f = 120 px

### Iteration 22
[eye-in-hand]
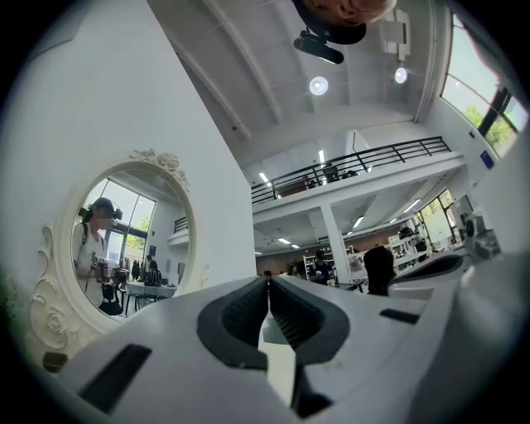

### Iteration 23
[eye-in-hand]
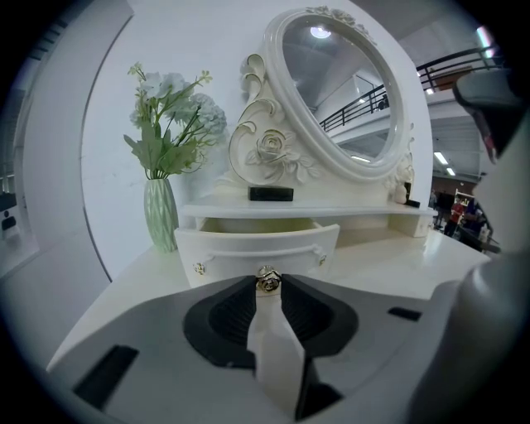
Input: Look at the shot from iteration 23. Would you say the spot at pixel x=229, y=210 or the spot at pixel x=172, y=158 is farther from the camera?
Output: The spot at pixel x=172, y=158
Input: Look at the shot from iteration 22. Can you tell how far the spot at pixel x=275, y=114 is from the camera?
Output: 370 centimetres
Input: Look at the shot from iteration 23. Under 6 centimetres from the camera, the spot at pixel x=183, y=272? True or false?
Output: False
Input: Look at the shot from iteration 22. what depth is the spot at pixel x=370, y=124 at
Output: 317 centimetres
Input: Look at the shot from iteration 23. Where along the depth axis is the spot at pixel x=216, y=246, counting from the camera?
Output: 10 centimetres
